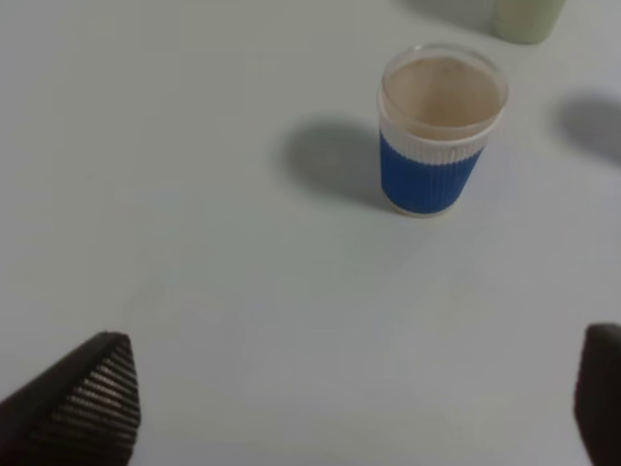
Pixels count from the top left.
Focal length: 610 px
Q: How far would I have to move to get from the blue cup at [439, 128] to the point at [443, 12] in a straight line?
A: Around 15.1cm.
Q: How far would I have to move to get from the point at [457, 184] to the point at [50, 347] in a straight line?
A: Around 17.1cm.
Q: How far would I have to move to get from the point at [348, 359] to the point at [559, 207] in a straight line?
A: Around 11.6cm.
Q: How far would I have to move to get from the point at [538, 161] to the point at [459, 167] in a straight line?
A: Around 6.8cm.
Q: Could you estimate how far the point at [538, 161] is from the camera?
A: Around 28.3cm.
